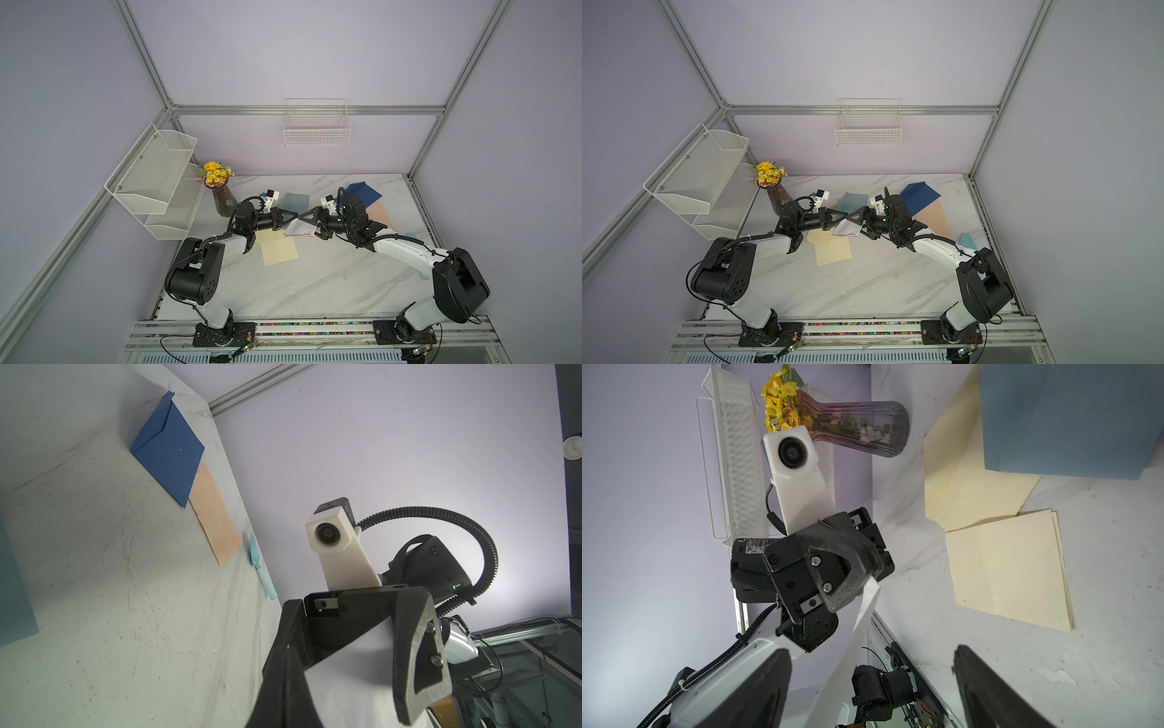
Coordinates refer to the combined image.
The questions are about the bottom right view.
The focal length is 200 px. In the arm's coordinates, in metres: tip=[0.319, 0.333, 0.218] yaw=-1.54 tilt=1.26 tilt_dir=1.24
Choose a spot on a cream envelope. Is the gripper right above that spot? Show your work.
Cream envelope: pixel (1007, 569)
Where the gripper would land: (1115, 601)
Gap right in the picture ≈ -0.085 m
Gap up in the picture ≈ 0.005 m
Picture right, in the arm's axes = (cos(yaw), sin(yaw)) = (cos(-1.54), sin(-1.54)) = (0.031, -1.000)
Picture up, in the arm's axes = (-sin(yaw), cos(yaw)) = (1.000, 0.031)
Move = gap right × picture right + gap up × picture up = -0.085 × (0.031, -1.000) + 0.005 × (1.000, 0.031) = (0.002, 0.085) m
Target = tip + move = (0.319, 0.333) + (0.002, 0.085) = (0.321, 0.418) m
Length of the move = √(0.002² + 0.085²) = 0.085 m
Lined up (within 0.02 m)? 0.085 ≥ 0.02, so no
